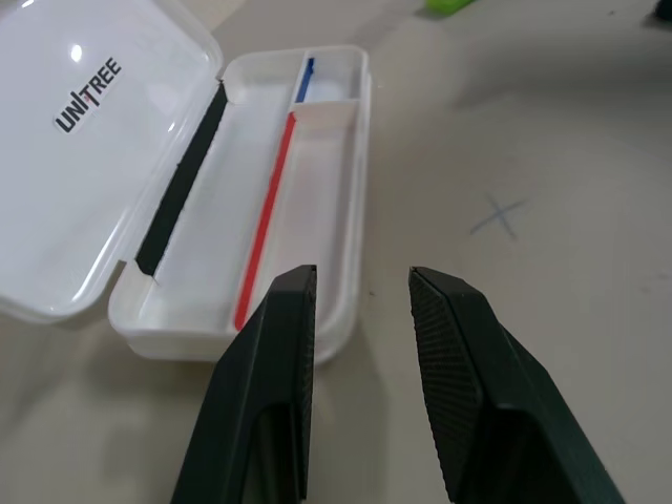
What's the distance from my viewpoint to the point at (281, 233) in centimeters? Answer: 17.7
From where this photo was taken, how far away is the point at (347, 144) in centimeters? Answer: 20.9
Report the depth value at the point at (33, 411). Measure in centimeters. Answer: 14.4
